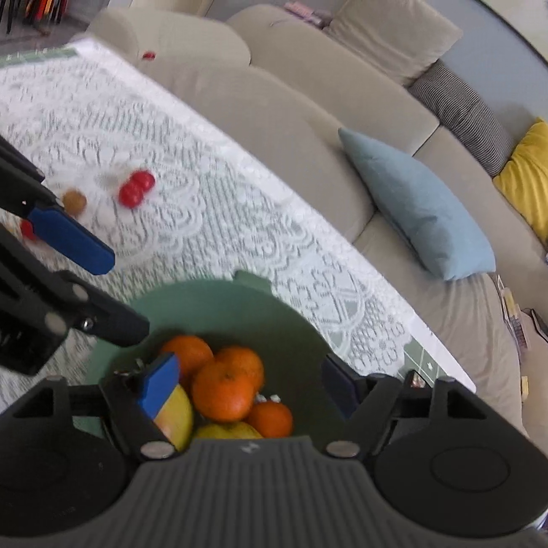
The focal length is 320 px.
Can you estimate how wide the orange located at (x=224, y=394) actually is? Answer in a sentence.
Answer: The orange located at (x=224, y=394) measures 4.5 centimetres across.
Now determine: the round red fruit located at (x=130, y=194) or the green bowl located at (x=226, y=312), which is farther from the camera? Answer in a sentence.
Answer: Between the round red fruit located at (x=130, y=194) and the green bowl located at (x=226, y=312), the one lying at greater depth is the round red fruit.
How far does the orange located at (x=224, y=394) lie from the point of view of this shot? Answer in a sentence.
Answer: From the lens, the orange located at (x=224, y=394) is about 20.4 centimetres away.
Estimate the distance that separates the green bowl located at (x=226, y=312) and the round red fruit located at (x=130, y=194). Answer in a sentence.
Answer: From the green bowl located at (x=226, y=312) to the round red fruit located at (x=130, y=194) it is 18.4 centimetres.
